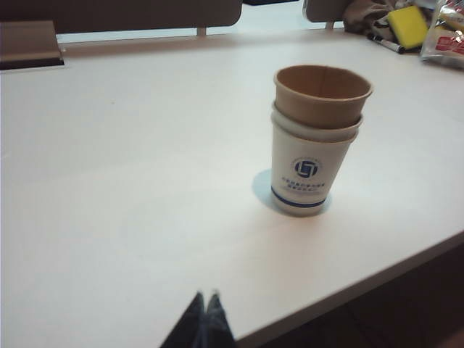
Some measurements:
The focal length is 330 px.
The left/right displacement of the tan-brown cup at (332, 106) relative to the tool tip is 0.074 m to the right.
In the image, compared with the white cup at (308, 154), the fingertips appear lower.
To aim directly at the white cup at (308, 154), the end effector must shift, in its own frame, down.
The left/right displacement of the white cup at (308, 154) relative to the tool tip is 0.063 m to the right.
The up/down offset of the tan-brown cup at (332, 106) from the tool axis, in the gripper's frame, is 0.009 m up.
